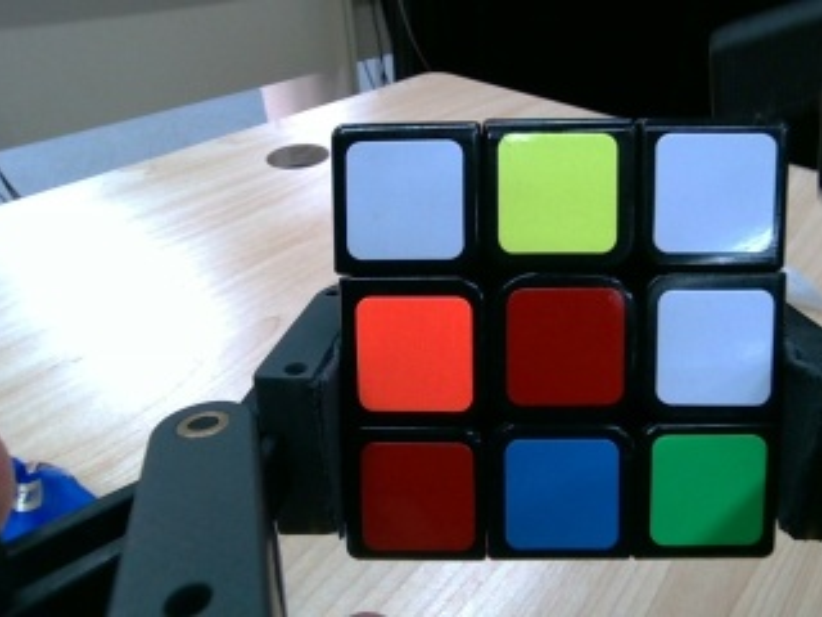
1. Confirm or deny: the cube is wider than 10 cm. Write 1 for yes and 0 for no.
0
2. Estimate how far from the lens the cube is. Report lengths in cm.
7.5 cm
